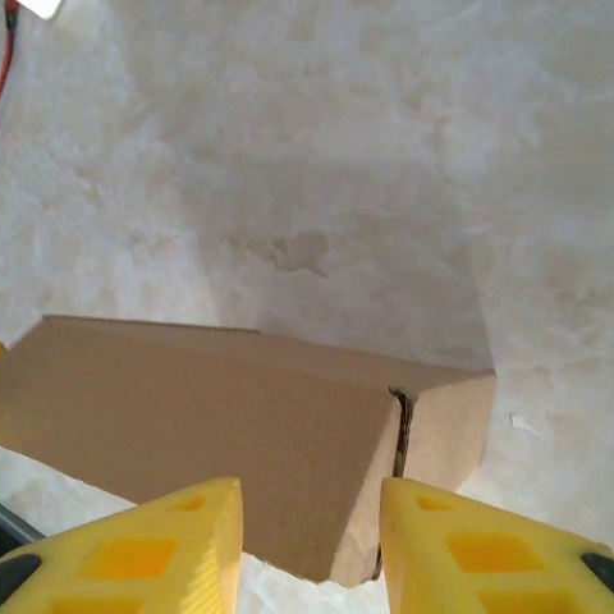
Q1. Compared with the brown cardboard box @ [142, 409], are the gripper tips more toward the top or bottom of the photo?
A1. The gripper tips are nearer the bottom of the photo than the brown cardboard box @ [142, 409].

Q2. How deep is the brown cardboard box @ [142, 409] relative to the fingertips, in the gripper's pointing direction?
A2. 5.9 centimeters or so.

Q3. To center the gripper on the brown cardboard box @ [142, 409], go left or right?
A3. Left for the brown cardboard box @ [142, 409].

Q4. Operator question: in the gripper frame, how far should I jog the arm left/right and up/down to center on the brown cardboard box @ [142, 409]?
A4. Shift 5.2 centimeters left and 2.3 centimeters down.

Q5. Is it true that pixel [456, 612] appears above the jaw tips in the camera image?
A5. No.

